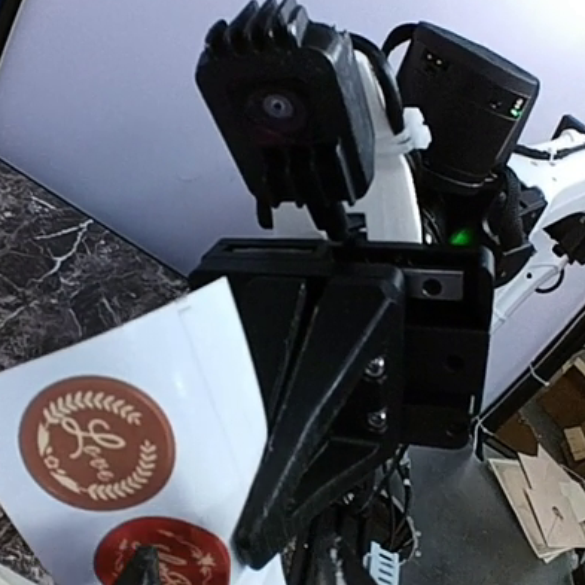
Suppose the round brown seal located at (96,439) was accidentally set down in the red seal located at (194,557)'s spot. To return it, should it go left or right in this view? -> Left.
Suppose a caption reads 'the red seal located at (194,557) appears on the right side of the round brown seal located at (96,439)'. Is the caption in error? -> No.
